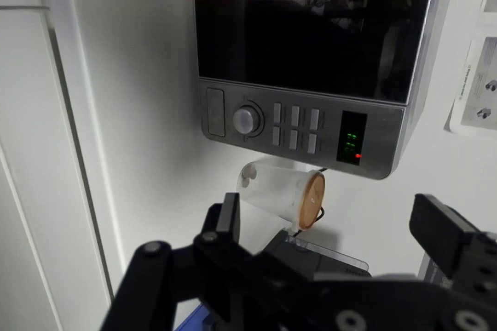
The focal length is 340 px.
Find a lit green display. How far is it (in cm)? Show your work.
Location: (352, 137)
Opposite edges: (347, 162), (355, 112)
Span in the image = √((355 - 347)² + (162 - 112)²) = 51 px
Physical span ≈ 4.9 cm
Depth = focal length × physical span / span in the image = 340 × 4.9 / 51 = 32.7 cm
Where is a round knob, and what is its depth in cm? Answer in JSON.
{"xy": [245, 120], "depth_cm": 35.8}
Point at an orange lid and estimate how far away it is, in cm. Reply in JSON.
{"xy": [312, 201], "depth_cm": 52.5}
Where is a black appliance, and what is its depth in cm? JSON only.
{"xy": [312, 258], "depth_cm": 75.5}
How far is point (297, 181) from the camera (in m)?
0.51
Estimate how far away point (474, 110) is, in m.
0.62
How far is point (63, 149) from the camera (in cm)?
34.3
